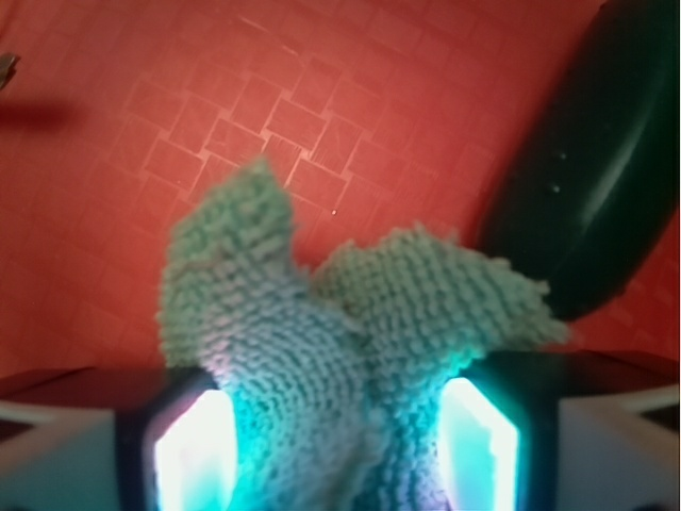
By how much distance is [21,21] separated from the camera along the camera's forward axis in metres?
0.072

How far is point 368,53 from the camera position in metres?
0.081
